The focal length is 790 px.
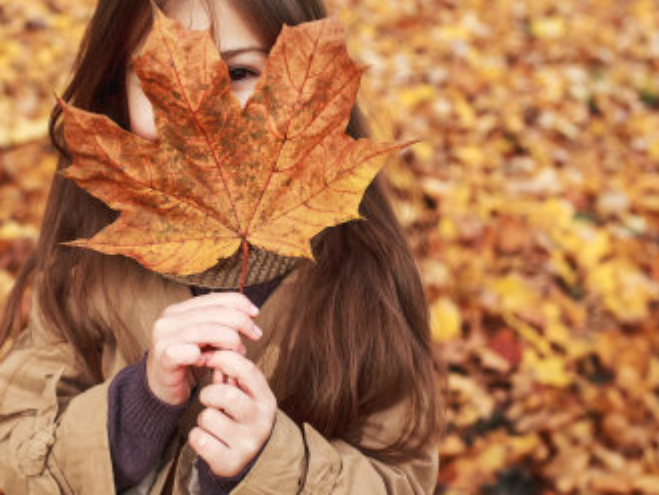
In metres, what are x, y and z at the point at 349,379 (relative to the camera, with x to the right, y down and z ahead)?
(0.03, 0.23, 1.43)

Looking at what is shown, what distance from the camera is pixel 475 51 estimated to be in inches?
171

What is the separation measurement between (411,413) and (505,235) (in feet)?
5.92

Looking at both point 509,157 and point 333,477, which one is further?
point 509,157

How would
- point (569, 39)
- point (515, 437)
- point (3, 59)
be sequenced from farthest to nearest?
point (569, 39) → point (3, 59) → point (515, 437)

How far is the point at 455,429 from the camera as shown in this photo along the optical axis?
2.53m

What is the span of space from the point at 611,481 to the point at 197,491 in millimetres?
1564

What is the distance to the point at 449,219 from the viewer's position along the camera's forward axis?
126 inches

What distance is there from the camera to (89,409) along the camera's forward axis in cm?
124

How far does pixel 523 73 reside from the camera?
4246 mm

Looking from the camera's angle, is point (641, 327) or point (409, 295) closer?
point (409, 295)

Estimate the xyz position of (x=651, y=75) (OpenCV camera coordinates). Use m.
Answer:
(1.69, -0.92, 4.44)

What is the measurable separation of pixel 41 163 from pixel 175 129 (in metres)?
2.31

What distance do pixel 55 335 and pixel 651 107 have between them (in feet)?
11.8

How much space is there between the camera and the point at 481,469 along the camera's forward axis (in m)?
2.45

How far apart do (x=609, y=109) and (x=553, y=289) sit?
4.88 ft

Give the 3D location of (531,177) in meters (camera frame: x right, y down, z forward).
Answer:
(0.85, -0.30, 3.54)

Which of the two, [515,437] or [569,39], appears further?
[569,39]

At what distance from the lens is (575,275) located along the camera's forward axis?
3.11 meters

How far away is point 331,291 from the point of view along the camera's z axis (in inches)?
57.7

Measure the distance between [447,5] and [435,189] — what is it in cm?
191

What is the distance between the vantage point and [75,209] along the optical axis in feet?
4.92

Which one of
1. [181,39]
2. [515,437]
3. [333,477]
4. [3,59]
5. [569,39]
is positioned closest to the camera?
[181,39]
